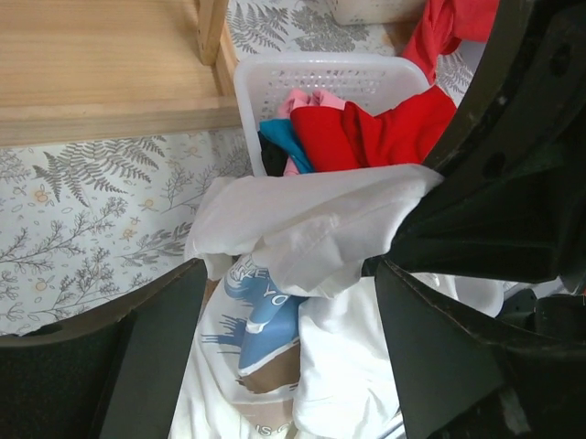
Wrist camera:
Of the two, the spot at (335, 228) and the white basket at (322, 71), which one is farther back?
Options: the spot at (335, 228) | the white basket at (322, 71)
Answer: the white basket at (322, 71)
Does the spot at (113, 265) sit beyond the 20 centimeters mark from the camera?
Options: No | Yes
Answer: Yes
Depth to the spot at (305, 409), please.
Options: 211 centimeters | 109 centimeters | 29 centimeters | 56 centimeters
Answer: 29 centimeters
